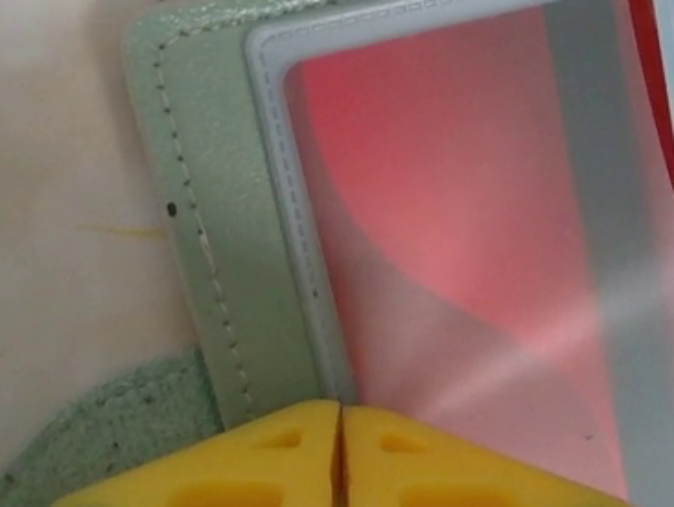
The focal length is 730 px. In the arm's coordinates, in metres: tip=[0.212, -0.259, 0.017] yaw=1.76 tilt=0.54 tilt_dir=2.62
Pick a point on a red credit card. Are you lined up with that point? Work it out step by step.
Red credit card: at (470, 224)
Spot straight below the gripper: (337, 432)
Error right in the picture ≈ 0.017 m
Error up in the picture ≈ 0.027 m
Picture right, in the arm's axes = (cos(yaw), sin(yaw)) = (cos(1.76), sin(1.76)) = (-0.188, 0.982)
Picture up, in the arm's axes = (-sin(yaw), cos(yaw)) = (-0.982, -0.188)
Move = error right * picture right + error up * picture up = 0.017 * (-0.188, 0.982) + 0.027 * (-0.982, -0.188) = (-0.030, 0.012) m
Target = tip + move = (0.212, -0.259) + (-0.030, 0.012) = (0.182, -0.247) m
Distance to move = sqrt((-0.030)^2 + 0.012^2) = 0.032 m
Lined up (within 0.02 m)? 0.032 >= 0.02, so no
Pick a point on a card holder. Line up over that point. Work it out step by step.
Card holder: at (181, 205)
Spot straight below the gripper: (337, 432)
Error right in the picture ≈ -0.020 m
Error up in the picture ≈ 0.030 m
Picture right, in the arm's axes = (cos(yaw), sin(yaw)) = (cos(1.76), sin(1.76)) = (-0.188, 0.982)
Picture up, in the arm's axes = (-sin(yaw), cos(yaw)) = (-0.982, -0.188)
Move = error right * picture right + error up * picture up = -0.020 * (-0.188, 0.982) + 0.030 * (-0.982, -0.188) = (-0.026, -0.025) m
Target = tip + move = (0.212, -0.259) + (-0.026, -0.025) = (0.186, -0.284) m
Distance to move = sqrt((-0.026)^2 + (-0.025)^2) = 0.036 m
Lined up already (within 0.02 m)? 0.036 >= 0.02, so no
